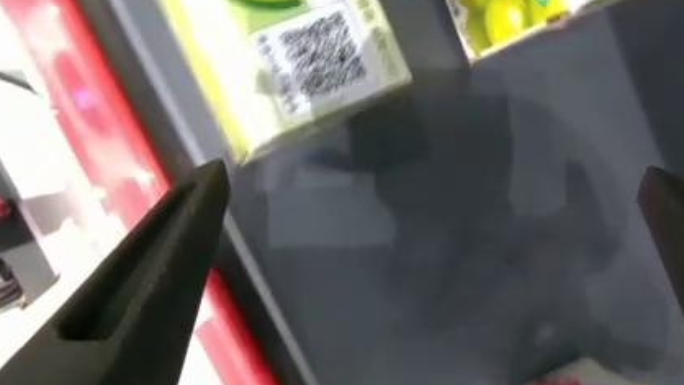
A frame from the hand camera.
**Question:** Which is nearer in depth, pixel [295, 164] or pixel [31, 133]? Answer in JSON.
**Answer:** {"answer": "pixel [295, 164]"}

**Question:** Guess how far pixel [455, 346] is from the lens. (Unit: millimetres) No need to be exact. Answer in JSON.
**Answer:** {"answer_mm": 184}

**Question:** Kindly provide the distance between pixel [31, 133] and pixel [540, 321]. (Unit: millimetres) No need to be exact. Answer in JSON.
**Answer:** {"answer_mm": 848}

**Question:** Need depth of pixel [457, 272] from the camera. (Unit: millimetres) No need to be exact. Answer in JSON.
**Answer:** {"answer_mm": 182}

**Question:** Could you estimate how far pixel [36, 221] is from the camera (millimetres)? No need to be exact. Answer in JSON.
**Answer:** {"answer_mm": 846}

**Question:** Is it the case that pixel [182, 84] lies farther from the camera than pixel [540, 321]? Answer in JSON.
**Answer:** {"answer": false}

